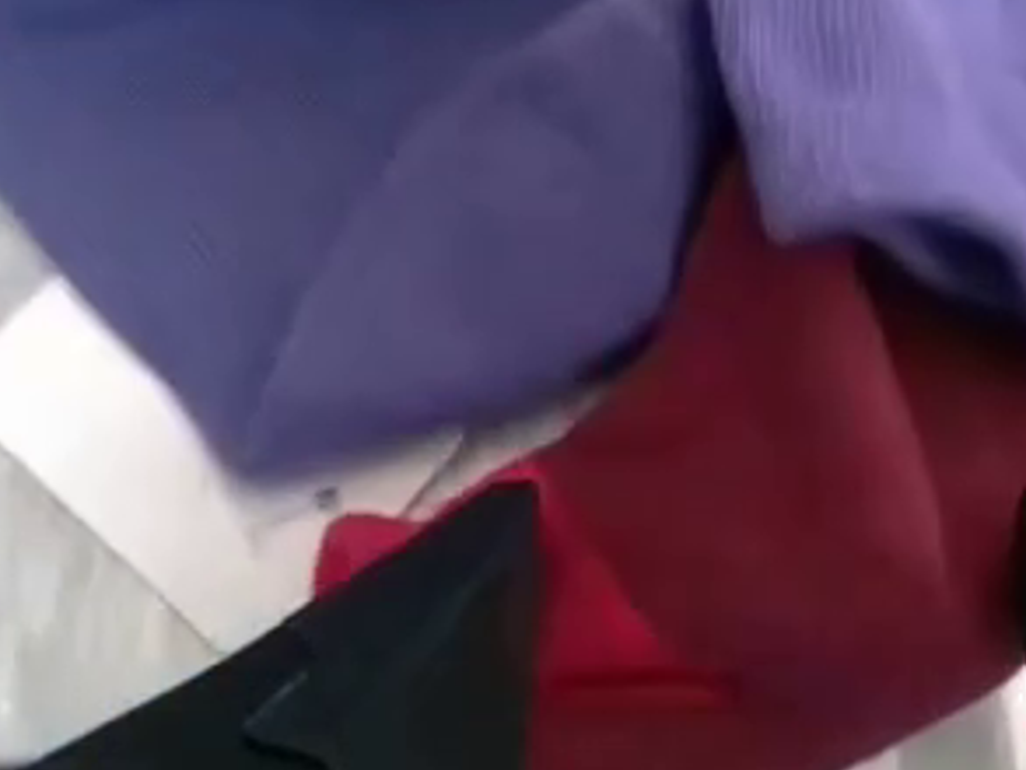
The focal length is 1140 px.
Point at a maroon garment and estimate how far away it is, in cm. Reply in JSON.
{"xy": [775, 537], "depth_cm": 10.4}
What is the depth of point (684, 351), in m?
0.110
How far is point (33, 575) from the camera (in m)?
0.125
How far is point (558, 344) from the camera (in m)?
0.114
